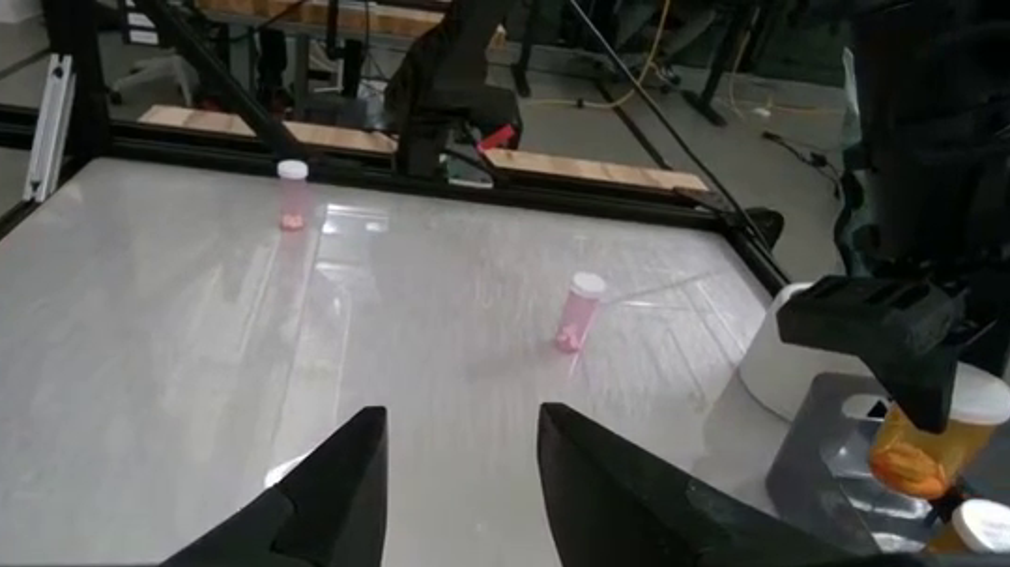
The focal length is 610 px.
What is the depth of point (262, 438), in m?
0.378
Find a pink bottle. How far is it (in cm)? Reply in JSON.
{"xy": [590, 287], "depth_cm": 46.3}
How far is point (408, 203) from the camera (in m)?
0.670
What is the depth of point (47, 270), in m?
0.487
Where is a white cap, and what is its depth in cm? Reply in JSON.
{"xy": [984, 517], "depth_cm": 30.7}
